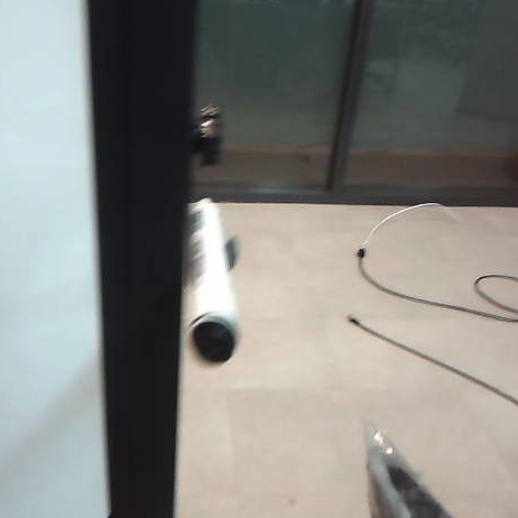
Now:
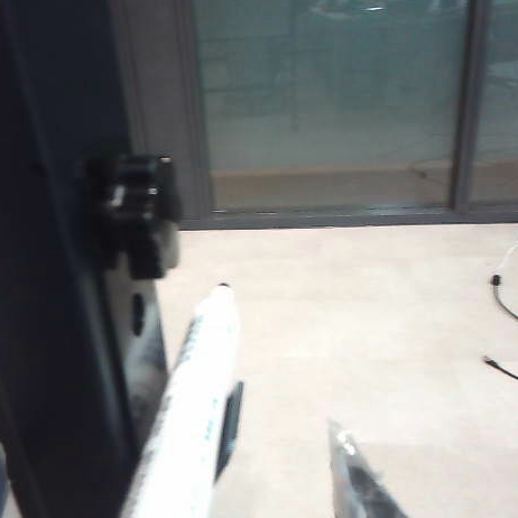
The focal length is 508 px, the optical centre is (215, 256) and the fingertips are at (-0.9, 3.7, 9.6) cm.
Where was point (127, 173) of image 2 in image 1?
[204, 115]
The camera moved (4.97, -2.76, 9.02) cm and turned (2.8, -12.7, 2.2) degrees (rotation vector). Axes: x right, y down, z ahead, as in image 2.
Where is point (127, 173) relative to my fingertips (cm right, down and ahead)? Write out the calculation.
Same point in image 1: (204, 115)
Lens distortion: small
Without the rotation = (204, 115) rotated by (-2.8, 12.7, -2.2) degrees = (312, 137)
Disparity in x = 312 - 127 = 185 px
Pixels from centre = 312 - 215 = 97 px
Depth = (focal length × move right - pixels from centre × move ahead) / disparity = (508 × 4.97 - 97 × 9.02) / 185 = (2524.76 - 874.94) / 185 = 1649.82 / 185 = 8.9 cm
Right of the camera = (x - centre x) × depth / focal length = (127 - 215) × 8.9 / 508 = -1.5 cm
Down from the camera = (y - centre y) × depth / focal length = (173 - 256) × 8.9 / 508 = -1.5 cm
From the fingertips = (right, down, depth) - fingertips = (-1.5, -1.5, 8.9) - (-0.9, 3.7, 9.6) = (-0.6, -5.2, -0.7) cm
Between the fingers? no
